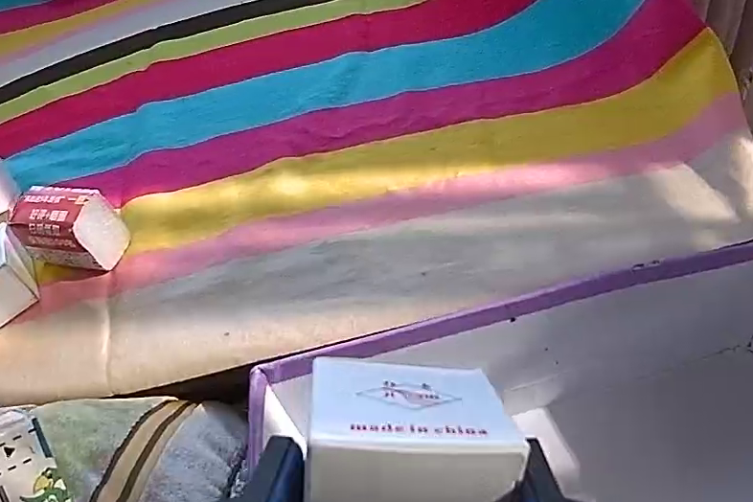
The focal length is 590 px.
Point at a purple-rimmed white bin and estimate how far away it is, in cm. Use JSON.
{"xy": [681, 395], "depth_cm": 32.4}
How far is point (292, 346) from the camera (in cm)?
24.7
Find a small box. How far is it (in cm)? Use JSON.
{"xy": [415, 455], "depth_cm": 9.7}
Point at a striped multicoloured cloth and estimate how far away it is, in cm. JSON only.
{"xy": [367, 75], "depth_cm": 36.8}
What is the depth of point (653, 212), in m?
0.276
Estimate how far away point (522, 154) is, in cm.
30.7
